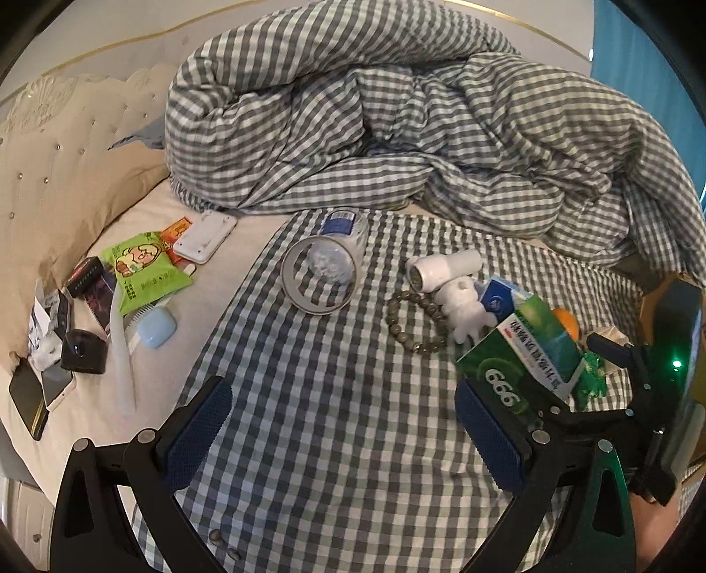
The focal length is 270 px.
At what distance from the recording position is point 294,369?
25.8 centimetres

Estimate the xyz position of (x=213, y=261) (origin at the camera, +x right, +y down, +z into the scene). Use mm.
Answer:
(-189, -59, 364)

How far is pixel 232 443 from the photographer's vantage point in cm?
20.5

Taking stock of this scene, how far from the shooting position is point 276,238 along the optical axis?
14.36 inches

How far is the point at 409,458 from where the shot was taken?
0.207m

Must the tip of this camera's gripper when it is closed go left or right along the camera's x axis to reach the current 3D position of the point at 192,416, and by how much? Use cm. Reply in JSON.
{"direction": "left", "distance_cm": 5.0}

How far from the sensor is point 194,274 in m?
0.346

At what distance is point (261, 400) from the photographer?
23.4 centimetres

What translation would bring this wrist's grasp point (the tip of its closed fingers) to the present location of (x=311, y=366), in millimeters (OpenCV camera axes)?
(-30, 28, 130)

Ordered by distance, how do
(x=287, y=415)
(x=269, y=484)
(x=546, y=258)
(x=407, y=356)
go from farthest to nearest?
(x=546, y=258) → (x=407, y=356) → (x=287, y=415) → (x=269, y=484)

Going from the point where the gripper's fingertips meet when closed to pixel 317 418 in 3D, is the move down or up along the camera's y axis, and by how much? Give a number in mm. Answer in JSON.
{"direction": "down", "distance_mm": 70}

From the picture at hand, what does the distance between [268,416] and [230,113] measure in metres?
0.339

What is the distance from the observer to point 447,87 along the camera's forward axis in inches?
12.14

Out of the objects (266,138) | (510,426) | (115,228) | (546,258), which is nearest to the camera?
(510,426)

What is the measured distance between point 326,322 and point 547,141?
40.8 cm

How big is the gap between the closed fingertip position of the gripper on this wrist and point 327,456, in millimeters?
127

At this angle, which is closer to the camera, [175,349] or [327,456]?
[327,456]

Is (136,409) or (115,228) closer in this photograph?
(136,409)

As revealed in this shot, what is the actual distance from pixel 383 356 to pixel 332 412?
0.077 m

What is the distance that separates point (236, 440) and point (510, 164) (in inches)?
20.14

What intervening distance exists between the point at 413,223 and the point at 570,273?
291 mm

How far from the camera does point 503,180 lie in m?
0.358

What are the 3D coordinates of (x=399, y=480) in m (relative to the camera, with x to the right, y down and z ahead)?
(0.048, 0.152, 0.192)

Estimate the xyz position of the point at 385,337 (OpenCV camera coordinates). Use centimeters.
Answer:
(4.5, 3.8, 28.5)

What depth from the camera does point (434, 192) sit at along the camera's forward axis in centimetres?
39.9

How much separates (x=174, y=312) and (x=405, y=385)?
28.9cm

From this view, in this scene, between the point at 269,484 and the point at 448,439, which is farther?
the point at 448,439
